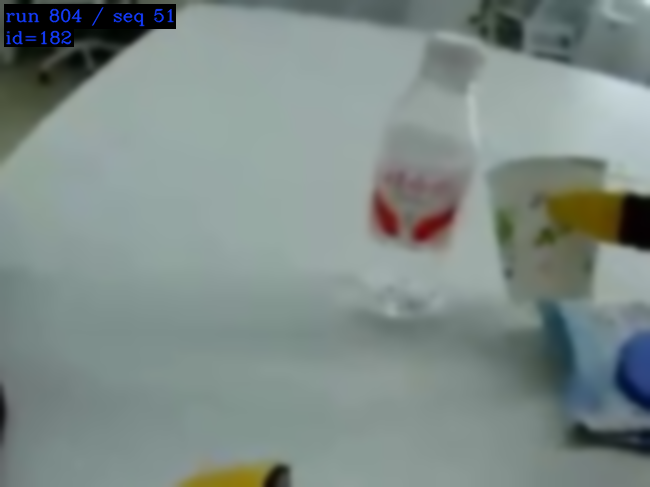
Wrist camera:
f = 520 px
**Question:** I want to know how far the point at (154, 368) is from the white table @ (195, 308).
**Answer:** Approximately 54 millimetres.

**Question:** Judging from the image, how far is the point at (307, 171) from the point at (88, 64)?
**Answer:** Approximately 2866 millimetres.

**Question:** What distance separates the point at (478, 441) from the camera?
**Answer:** Approximately 258 millimetres.

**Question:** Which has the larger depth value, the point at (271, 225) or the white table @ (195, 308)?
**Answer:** The point at (271, 225).

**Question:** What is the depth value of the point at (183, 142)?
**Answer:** Approximately 501 millimetres.

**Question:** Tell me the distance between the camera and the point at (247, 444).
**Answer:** Approximately 248 millimetres.

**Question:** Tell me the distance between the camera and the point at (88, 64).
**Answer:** Approximately 2746 millimetres.

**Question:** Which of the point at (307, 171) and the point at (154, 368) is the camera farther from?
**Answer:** The point at (307, 171).

